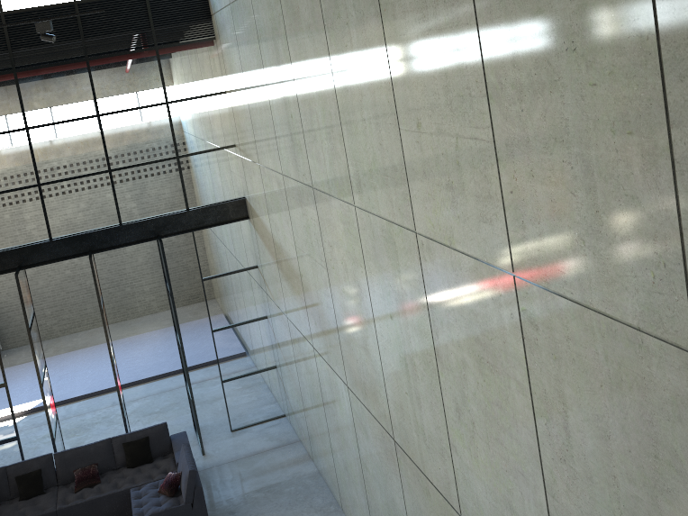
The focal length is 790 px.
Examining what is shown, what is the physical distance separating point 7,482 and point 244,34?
23.9 ft

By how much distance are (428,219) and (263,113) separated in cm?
501

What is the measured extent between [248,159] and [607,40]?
9027 mm

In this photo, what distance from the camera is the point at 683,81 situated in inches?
115

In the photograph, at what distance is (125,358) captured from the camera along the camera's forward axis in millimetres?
17661

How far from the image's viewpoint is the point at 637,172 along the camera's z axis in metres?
3.31

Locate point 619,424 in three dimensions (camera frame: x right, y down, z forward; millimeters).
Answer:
(1305, 779, 3982)

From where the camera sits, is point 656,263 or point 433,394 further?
point 433,394

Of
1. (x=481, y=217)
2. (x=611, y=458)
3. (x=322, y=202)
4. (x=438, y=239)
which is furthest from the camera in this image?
(x=322, y=202)

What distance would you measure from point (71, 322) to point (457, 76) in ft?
57.8

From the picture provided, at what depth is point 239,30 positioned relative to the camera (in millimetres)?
10295

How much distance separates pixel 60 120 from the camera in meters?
11.8

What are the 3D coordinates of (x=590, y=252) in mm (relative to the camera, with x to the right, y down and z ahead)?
(1154, -32, 3806)

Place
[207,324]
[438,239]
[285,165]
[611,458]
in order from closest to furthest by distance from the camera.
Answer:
[611,458] < [438,239] < [285,165] < [207,324]

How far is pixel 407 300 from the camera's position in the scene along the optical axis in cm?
646

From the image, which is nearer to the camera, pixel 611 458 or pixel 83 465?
pixel 611 458

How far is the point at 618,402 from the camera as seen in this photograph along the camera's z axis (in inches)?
155

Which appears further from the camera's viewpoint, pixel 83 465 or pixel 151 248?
pixel 151 248

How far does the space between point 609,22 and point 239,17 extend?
772 centimetres

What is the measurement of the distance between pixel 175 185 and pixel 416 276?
7342 millimetres

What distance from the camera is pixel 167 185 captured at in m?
12.5

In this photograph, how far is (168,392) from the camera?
1574 cm

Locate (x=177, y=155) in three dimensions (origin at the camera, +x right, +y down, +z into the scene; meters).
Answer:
(-2.66, -1.63, 12.47)
